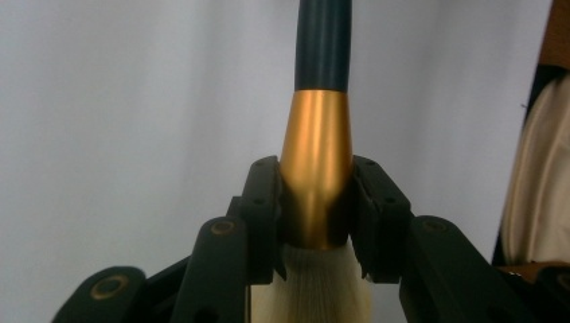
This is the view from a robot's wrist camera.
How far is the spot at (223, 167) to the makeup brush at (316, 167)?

approx. 10.0 centimetres

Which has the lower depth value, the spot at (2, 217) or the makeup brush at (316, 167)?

the makeup brush at (316, 167)

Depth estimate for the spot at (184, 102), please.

approx. 16.4 centimetres

